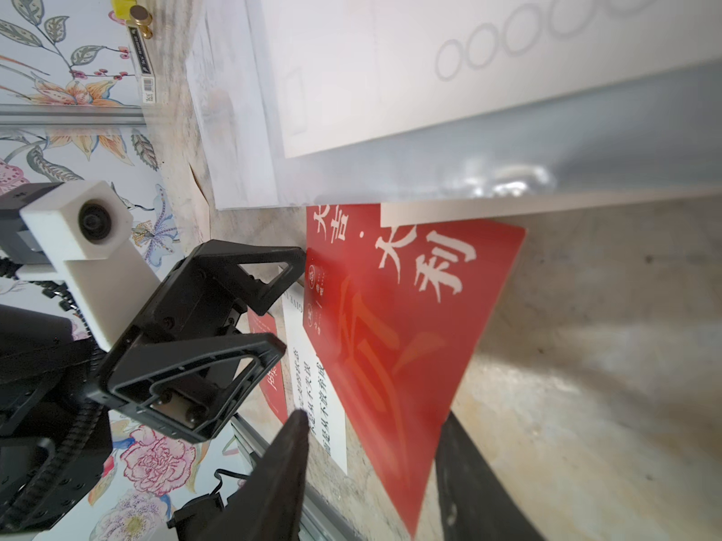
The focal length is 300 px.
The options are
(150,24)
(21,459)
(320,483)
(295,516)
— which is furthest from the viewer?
(150,24)

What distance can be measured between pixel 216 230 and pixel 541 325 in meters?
0.40

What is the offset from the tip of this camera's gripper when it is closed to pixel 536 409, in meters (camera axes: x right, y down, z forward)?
(0.057, -0.003, 0.006)

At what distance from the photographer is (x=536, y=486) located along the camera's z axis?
0.11 metres

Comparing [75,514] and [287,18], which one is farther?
[75,514]

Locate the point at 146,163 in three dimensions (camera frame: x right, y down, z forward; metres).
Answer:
(-0.530, -0.249, 0.757)

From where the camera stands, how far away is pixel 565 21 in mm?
46

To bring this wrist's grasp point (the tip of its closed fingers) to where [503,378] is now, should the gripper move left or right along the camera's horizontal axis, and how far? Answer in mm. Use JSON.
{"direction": "right", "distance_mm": 49}

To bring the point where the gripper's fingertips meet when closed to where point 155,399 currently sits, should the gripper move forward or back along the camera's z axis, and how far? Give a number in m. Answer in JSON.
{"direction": "forward", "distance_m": 0.061}

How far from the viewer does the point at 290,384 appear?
31.9 centimetres

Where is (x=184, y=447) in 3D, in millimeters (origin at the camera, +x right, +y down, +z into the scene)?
(-414, 388, 740)

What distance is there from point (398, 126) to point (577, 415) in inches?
3.79

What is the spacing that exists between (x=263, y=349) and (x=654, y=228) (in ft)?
0.50

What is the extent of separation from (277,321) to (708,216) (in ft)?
0.95

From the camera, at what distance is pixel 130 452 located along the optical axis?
68.7cm

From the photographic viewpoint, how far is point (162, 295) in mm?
189

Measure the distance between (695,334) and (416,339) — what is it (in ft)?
0.21

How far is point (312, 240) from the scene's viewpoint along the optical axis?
17.8cm

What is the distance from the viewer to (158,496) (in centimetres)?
70.4

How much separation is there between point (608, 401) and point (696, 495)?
2.4 centimetres

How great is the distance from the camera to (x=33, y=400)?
188 millimetres

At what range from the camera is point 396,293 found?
10.5 centimetres

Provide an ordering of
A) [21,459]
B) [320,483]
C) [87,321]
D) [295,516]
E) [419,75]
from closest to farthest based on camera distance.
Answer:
[419,75] → [295,516] → [87,321] → [21,459] → [320,483]

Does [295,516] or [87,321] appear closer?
[295,516]

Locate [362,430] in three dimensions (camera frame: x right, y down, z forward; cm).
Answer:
(0.1, 5.8, 12.0)

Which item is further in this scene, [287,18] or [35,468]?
[35,468]

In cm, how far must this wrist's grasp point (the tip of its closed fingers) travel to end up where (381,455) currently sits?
1.6
